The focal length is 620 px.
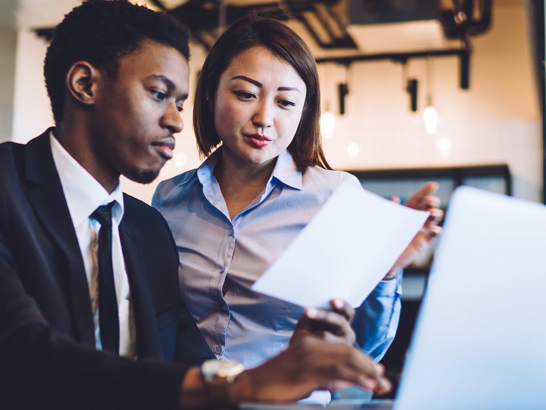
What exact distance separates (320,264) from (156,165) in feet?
1.27

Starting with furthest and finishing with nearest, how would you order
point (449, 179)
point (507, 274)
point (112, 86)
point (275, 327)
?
point (449, 179)
point (275, 327)
point (112, 86)
point (507, 274)

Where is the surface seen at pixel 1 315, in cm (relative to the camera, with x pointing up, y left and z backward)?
(-14, 33, -76)

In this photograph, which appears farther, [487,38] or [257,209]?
[487,38]

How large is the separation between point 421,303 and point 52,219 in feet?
1.87

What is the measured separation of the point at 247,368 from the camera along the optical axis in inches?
52.1

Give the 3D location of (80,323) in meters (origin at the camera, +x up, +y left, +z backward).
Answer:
(-0.18, 0.29, -0.92)

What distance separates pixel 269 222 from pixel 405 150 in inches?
186

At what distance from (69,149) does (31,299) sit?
14.0 inches

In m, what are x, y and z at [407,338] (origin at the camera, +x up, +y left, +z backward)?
(-1.05, -1.06, -4.89)

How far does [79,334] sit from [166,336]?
0.28 m

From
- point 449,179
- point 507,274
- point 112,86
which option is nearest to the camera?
point 507,274

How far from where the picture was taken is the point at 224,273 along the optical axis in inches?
53.7

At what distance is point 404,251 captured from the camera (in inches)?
43.3

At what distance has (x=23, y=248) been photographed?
0.89 metres

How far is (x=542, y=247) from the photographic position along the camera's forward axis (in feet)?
2.45

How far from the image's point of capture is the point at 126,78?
3.48 feet

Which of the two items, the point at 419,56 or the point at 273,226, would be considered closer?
the point at 273,226

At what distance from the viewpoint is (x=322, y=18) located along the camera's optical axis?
18.1ft

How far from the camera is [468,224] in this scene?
2.32ft

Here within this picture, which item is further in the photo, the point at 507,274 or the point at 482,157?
the point at 482,157

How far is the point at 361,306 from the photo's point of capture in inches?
50.6

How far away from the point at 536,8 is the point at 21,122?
3343 millimetres
